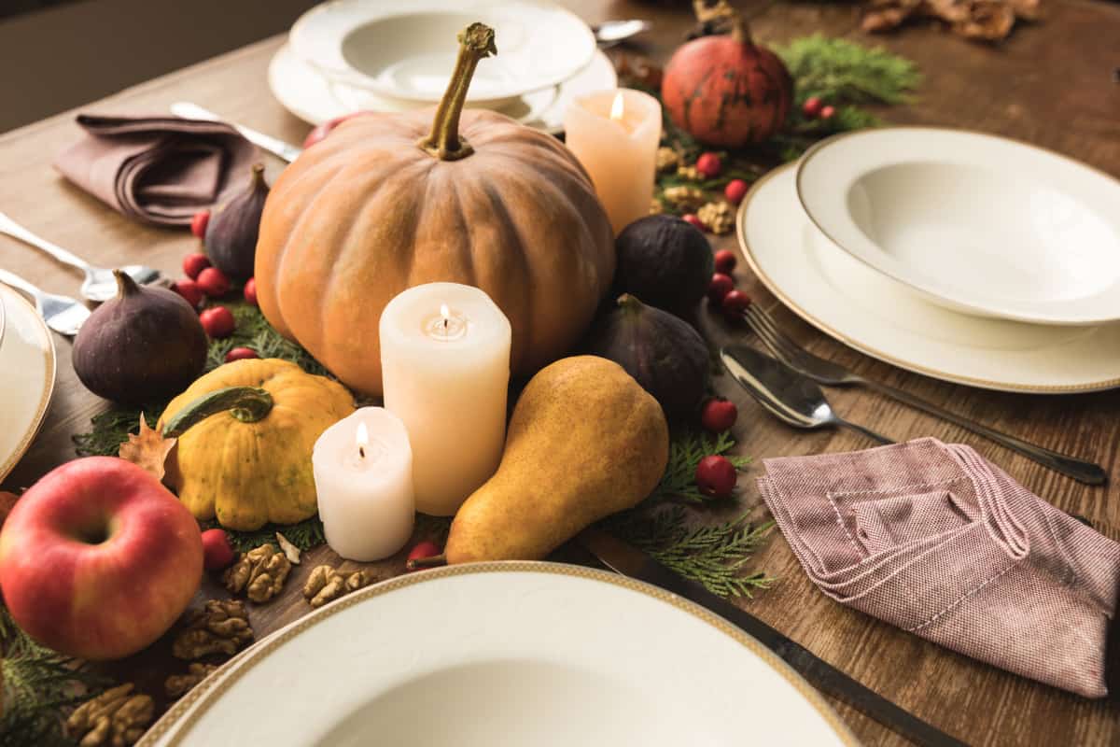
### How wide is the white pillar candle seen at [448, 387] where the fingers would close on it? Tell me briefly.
I'd estimate 6.0 cm.

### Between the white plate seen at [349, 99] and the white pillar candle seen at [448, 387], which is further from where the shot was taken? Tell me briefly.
The white plate.

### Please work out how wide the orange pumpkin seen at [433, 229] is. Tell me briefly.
Around 17.9 cm, I'd say.

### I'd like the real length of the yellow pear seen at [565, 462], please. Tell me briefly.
Probably 11.8 cm.

